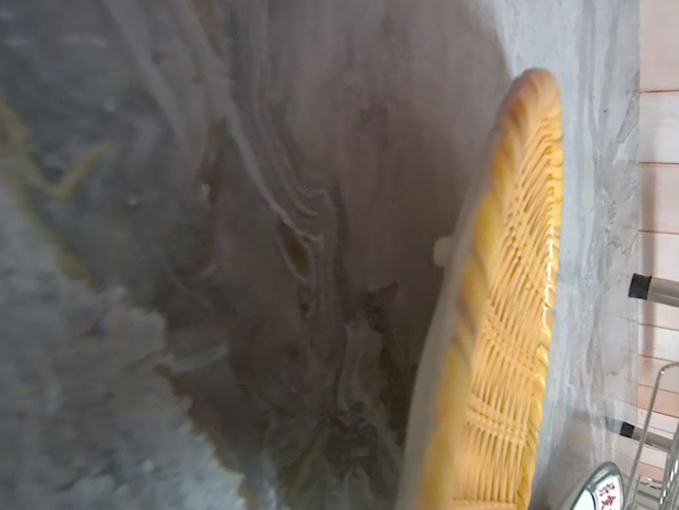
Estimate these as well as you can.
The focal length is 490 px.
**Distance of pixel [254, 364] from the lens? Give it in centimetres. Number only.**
10.9

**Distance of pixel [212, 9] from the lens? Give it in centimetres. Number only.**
9.1

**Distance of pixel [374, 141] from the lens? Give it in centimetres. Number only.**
12.7

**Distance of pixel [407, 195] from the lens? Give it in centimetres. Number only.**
14.1

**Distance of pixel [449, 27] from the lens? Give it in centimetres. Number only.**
14.4

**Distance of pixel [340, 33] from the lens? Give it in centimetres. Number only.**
11.3

